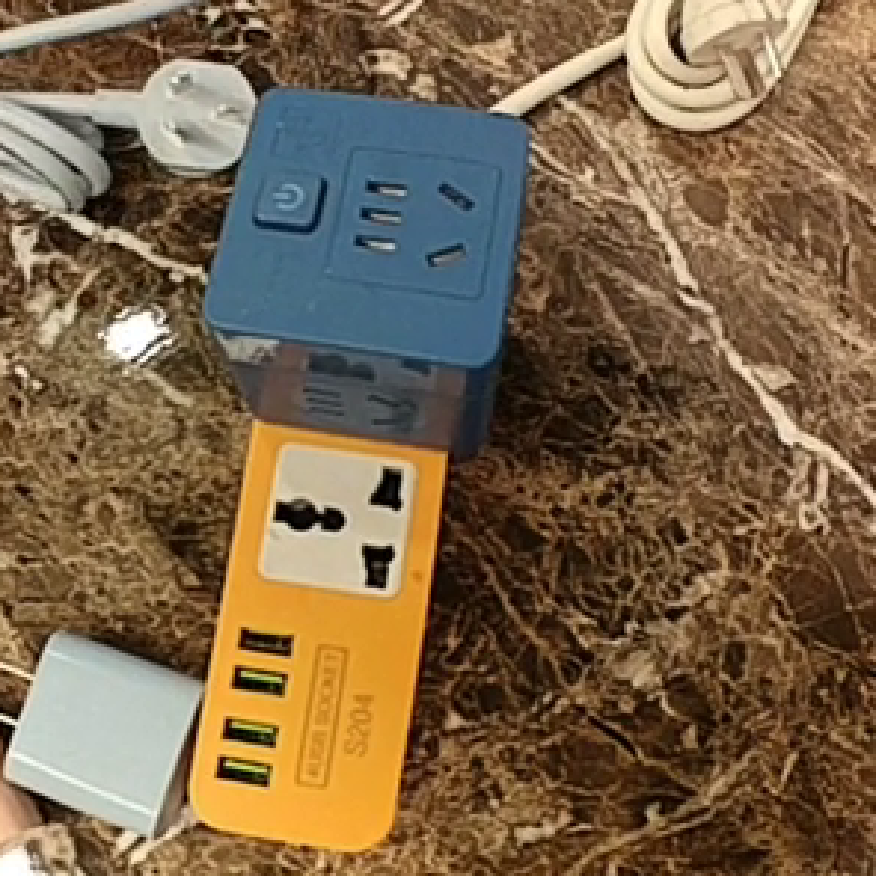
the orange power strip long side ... 9.8 centimetres
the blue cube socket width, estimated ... 5.9 centimetres
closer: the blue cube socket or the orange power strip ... The blue cube socket
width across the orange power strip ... 4.8 centimetres
